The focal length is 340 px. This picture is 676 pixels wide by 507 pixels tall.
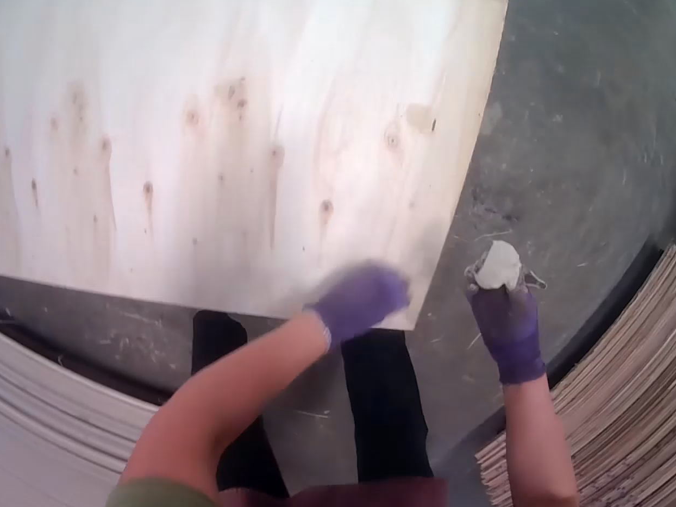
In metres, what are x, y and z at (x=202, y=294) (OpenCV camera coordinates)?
(-0.211, 0.062, 0.488)

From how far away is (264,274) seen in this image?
1.567 ft

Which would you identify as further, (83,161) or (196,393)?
(83,161)

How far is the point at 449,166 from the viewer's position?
0.419 metres

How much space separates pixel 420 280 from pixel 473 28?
0.375 metres

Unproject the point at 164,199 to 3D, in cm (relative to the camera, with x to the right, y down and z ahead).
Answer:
(-23.7, -7.6, 40.9)

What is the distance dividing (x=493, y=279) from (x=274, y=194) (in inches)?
11.13

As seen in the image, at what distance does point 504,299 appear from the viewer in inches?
13.53

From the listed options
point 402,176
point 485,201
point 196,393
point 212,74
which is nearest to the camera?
point 196,393

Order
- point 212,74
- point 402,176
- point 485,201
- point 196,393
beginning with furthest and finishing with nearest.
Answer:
point 485,201 → point 402,176 → point 212,74 → point 196,393

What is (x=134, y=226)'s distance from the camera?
42.2cm

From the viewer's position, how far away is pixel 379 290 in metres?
0.436

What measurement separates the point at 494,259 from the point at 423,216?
0.501ft

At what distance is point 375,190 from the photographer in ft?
1.416

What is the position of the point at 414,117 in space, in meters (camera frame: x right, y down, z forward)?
(0.094, -0.170, 0.385)

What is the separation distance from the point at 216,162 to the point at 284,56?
0.157 metres

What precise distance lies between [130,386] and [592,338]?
1.885m

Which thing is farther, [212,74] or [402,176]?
[402,176]

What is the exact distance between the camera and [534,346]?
1.088 feet

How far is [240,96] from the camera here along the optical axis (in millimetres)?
358

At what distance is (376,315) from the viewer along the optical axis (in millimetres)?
446

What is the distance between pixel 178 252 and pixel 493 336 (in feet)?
1.431
